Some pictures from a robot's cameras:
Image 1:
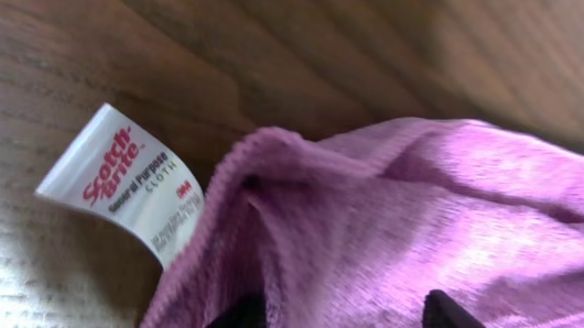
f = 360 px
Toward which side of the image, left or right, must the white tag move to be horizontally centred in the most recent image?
right

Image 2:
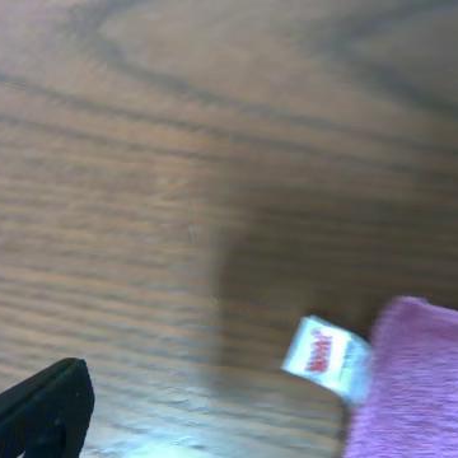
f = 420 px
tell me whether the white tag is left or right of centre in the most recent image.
right

